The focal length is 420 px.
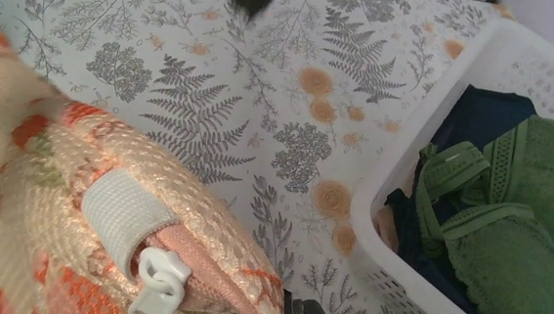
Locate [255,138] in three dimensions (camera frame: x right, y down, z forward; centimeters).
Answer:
(-2.1, -1.8, 40.8)

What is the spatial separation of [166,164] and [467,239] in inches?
11.06

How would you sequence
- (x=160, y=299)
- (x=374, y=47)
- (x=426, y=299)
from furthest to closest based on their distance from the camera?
(x=374, y=47), (x=426, y=299), (x=160, y=299)

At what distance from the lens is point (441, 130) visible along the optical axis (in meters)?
0.439

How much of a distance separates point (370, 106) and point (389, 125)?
0.031 metres

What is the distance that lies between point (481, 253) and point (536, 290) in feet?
0.138

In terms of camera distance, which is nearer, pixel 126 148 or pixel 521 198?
pixel 126 148

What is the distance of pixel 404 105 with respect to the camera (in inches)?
19.39

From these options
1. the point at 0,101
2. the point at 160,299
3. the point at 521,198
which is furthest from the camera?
the point at 521,198

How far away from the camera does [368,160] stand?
43.2cm

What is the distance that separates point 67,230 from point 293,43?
43.6 centimetres

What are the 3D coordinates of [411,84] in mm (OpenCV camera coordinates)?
(164, -87, 516)

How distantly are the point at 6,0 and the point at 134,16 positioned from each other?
0.121 metres

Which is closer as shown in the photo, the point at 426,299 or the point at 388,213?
the point at 426,299

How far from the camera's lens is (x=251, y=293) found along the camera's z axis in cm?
7.4

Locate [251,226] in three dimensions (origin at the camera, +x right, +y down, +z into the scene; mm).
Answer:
(-22, 60, 358)

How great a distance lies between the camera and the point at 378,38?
54.6 cm

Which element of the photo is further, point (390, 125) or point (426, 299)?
point (390, 125)

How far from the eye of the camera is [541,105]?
470 mm

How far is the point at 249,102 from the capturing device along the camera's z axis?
43.0 centimetres

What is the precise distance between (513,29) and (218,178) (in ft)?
1.129

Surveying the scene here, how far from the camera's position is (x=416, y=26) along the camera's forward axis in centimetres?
58.4

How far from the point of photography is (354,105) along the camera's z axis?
1.540 feet
